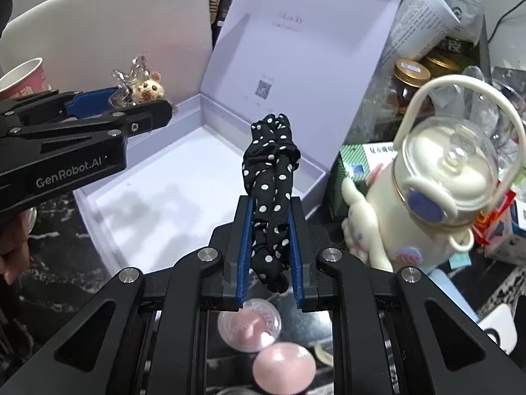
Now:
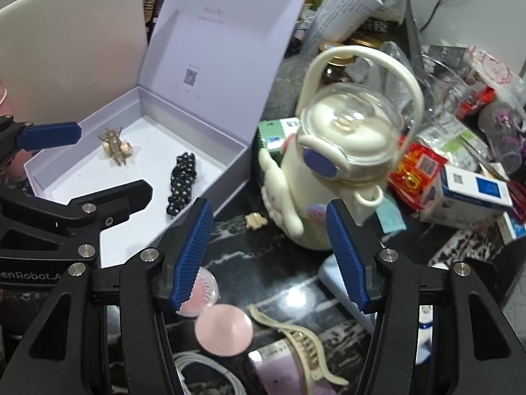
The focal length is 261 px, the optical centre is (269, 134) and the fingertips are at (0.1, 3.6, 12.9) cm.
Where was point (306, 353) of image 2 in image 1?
out of view
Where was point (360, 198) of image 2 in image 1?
[453, 243]
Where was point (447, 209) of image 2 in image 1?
[512, 246]
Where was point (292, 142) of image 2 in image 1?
[385, 176]
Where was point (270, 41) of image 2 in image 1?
[357, 57]
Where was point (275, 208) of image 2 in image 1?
[358, 246]
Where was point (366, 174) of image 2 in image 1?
[465, 218]
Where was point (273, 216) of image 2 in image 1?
[355, 254]
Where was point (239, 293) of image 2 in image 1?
[304, 328]
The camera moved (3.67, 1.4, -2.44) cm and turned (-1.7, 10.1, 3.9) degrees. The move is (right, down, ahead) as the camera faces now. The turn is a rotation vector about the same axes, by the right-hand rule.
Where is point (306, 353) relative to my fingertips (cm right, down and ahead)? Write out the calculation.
Match in image 1: out of view, so can't triangulate
Depth ~ 15.2 cm
Right of the camera ~ 3.0 cm
Down from the camera ~ 17.6 cm
Offset = (right, down, depth) - fingertips = (3.0, 17.6, 15.2) - (0.1, 3.6, 12.9) = (2.9, 14.0, 2.3) cm
Would closing now pinch that exact spot? no
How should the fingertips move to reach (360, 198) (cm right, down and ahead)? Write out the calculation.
Match in image 1: (453, 243)
Lens distortion: too large to triangulate
Depth ~ 17.8 cm
Right of the camera ~ 6.6 cm
Down from the camera ~ 4.7 cm
Offset = (right, down, depth) - fingertips = (6.6, 4.7, 17.8) - (0.1, 3.6, 12.9) = (6.5, 1.1, 4.9) cm
Would closing now pinch that exact spot? no
